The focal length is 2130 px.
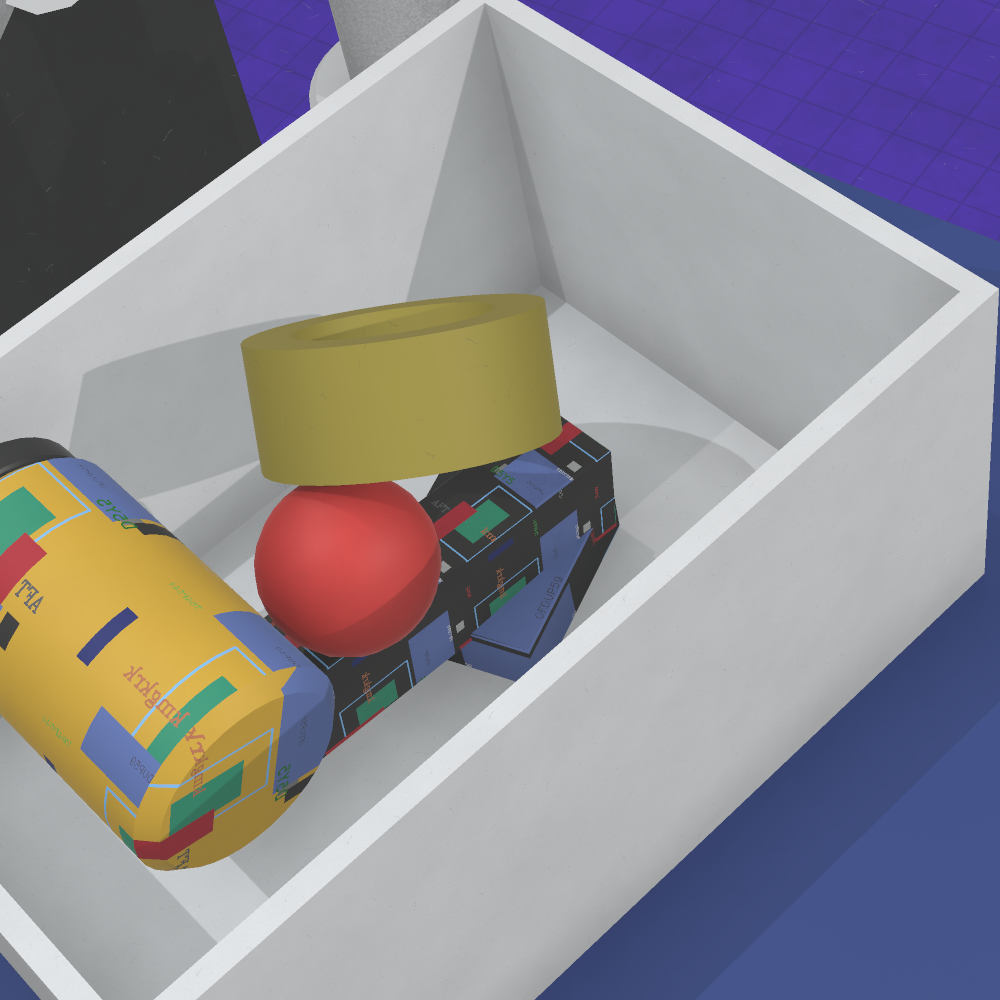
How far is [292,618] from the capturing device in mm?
746

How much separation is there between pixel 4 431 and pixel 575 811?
259mm

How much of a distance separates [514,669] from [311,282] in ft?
0.583

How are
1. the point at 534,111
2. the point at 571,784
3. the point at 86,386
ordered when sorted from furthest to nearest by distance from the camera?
the point at 534,111 > the point at 86,386 > the point at 571,784

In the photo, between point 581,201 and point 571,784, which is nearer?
point 571,784

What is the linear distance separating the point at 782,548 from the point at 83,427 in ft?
0.921

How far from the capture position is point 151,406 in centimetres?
84.2

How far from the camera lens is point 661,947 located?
2.559ft

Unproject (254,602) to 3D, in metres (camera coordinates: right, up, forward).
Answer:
(-0.103, -0.043, 0.898)

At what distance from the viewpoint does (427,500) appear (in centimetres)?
83.0

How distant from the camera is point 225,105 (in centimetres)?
129.1

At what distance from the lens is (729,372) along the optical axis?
89.2 cm

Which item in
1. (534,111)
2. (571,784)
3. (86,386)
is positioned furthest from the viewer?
(534,111)

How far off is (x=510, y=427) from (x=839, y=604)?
0.454 feet

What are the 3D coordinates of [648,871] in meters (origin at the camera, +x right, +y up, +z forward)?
(0.055, -0.137, 0.784)

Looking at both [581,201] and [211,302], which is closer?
[211,302]

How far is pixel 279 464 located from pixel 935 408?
23.0 centimetres

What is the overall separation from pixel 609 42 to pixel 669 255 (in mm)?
1284

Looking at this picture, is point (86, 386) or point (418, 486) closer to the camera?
point (86, 386)

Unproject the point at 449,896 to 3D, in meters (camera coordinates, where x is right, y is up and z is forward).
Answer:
(-0.016, -0.127, 0.683)

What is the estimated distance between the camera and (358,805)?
83.1 centimetres

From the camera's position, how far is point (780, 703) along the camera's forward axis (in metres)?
0.784

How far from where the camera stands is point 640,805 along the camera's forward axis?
2.451 ft
